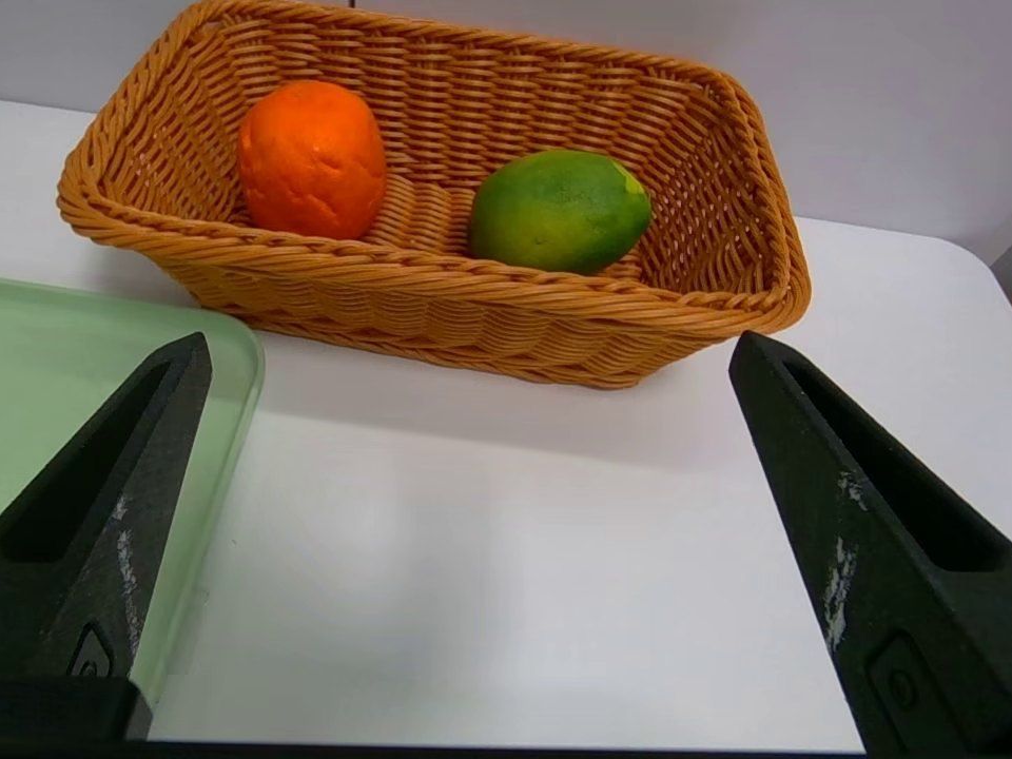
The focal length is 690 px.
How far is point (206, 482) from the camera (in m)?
0.288
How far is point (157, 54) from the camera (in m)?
0.323
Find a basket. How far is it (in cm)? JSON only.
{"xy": [485, 96], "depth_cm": 38.0}
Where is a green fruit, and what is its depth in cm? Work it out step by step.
Pixel: (560, 217)
Endpoints: (475, 202), (650, 218)
Apparent size = √((650 - 475)² + (218 - 202)²) = 176 px
True size ≈ 8.2 cm
Distance from the camera = focal length × true size / apparent size = 690 × 8.2 / 176 = 32.1 cm
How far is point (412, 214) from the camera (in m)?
0.397
